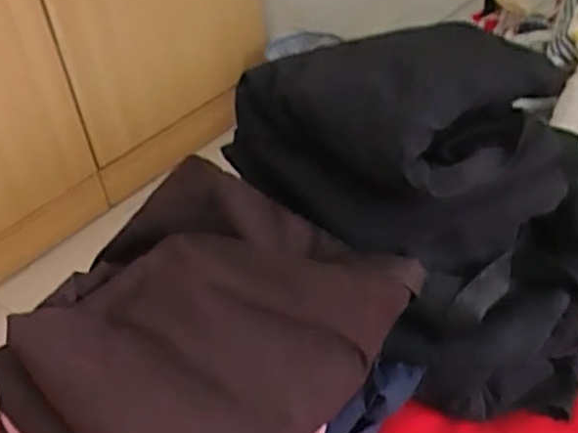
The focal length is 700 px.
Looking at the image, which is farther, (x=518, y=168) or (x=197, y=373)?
(x=518, y=168)

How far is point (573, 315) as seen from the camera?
76.6cm

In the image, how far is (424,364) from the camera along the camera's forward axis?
784mm

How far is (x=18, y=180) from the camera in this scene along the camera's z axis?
1.686 metres

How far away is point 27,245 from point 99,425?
1.240 metres

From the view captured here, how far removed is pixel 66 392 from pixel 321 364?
23.2cm

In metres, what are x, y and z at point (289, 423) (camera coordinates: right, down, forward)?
(0.001, 0.193, 0.642)

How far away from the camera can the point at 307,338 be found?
676 mm

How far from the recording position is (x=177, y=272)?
2.246 ft

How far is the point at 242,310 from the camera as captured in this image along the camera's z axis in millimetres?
675

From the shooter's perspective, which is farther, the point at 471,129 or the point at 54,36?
the point at 54,36

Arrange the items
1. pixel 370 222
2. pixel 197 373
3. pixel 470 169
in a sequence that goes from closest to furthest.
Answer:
pixel 197 373 → pixel 470 169 → pixel 370 222

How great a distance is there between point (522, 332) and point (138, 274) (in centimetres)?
41.8

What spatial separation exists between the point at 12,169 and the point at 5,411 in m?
1.097

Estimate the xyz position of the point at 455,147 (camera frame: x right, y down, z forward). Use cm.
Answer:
(17.8, -7.5, 74.3)

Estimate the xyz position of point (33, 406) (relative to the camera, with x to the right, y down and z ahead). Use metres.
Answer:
(-0.235, 0.175, 0.649)

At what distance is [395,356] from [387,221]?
154 mm

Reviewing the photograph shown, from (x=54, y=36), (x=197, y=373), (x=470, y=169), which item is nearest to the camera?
(x=197, y=373)

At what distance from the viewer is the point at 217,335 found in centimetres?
67.5

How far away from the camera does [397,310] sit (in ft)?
2.277

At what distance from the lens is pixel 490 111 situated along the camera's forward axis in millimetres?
774

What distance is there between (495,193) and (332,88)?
0.715ft

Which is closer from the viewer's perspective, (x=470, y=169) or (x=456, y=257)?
(x=470, y=169)
